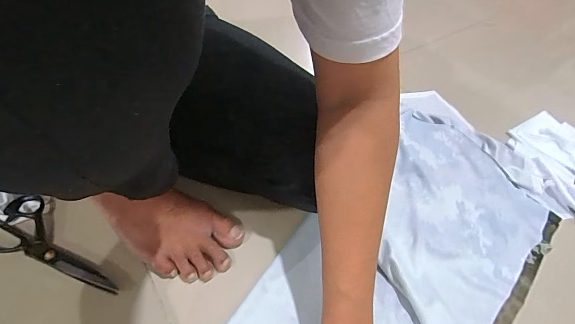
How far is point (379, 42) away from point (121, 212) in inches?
14.84

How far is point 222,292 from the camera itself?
438 mm

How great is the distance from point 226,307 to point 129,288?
0.408ft

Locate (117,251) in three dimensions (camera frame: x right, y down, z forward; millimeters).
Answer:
(-224, 117, 452)

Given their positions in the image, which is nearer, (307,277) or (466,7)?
(307,277)

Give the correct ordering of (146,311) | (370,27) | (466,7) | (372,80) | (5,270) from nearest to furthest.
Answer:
(370,27), (372,80), (146,311), (5,270), (466,7)

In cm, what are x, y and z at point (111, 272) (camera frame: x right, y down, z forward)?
(-22.3, 13.9, 43.7)

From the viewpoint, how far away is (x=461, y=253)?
0.494 metres

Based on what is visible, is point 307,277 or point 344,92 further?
point 307,277

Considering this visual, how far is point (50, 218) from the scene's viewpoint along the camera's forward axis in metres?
0.473

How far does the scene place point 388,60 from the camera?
330 millimetres

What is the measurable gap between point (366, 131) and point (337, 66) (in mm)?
70

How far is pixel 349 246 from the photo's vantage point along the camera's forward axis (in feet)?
1.161

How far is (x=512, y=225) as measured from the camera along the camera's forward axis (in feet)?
1.720

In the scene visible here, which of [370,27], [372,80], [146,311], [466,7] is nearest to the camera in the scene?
[370,27]

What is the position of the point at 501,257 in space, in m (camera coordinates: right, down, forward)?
(0.299, 0.132, 0.500)

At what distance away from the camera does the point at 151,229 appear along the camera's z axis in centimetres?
44.6

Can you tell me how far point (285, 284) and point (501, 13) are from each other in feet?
6.248

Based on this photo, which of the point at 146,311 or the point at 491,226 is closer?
the point at 146,311

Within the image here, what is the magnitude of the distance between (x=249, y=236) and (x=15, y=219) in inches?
12.73

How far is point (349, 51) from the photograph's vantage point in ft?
0.981

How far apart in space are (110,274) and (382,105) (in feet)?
1.262

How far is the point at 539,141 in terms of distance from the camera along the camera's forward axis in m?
0.678
